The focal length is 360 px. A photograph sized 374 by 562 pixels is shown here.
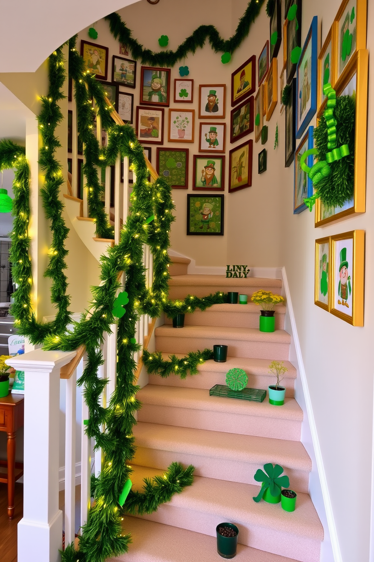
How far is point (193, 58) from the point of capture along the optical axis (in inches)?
169

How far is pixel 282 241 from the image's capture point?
2.87 m

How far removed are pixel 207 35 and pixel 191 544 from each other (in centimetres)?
479

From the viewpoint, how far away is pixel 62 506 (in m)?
2.51

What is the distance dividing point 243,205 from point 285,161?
127 centimetres

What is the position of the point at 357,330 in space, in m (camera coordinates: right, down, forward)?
(0.55, 0.16, 1.17)

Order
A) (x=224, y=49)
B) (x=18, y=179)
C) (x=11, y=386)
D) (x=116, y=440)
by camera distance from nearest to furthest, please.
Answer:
(x=116, y=440) < (x=18, y=179) < (x=11, y=386) < (x=224, y=49)

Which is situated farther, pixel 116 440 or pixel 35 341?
pixel 35 341

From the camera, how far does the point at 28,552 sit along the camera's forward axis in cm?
134

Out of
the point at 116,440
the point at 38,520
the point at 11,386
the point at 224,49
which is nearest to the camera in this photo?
the point at 38,520

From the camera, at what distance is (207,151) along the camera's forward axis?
4.28 metres

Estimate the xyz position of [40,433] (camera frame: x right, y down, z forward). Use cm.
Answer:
(-52, 54, 130)

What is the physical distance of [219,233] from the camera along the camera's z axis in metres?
4.30

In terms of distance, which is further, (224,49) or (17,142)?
(224,49)

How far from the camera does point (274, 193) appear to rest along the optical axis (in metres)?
3.19

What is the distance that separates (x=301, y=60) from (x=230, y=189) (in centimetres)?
215

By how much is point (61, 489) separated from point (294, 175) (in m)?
2.75

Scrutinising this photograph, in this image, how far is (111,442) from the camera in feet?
5.26

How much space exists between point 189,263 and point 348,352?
10.0 feet

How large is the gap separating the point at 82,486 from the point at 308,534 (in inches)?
37.6

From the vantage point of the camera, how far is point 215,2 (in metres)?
4.22

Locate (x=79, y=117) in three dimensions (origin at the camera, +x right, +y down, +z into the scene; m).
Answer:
(-0.81, -1.23, 2.75)
